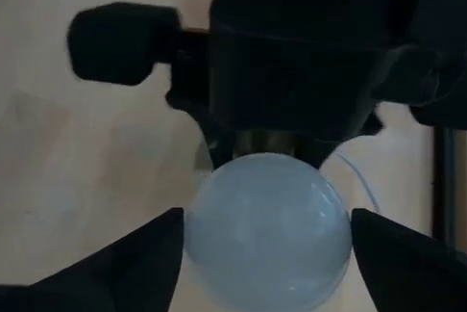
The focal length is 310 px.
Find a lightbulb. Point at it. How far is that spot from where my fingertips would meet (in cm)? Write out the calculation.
Where the fingertips would meet: at (267, 218), depth ≈ 10.9 cm
Lightbulb: at (265, 233), depth ≈ 10.0 cm
Forward = object depth - fingertip depth = 10.0 - 10.9 = -0.9 cm
Right of the fingertips ≈ -0.1 cm
Down from the fingertips ≈ 0.3 cm
Distance = √(forward² + right² + down²) = √((-0.9)² + (-0.1)² + 0.3²) = 1.0 cm
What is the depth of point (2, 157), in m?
0.24
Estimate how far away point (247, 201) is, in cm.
10.3
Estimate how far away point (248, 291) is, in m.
0.10
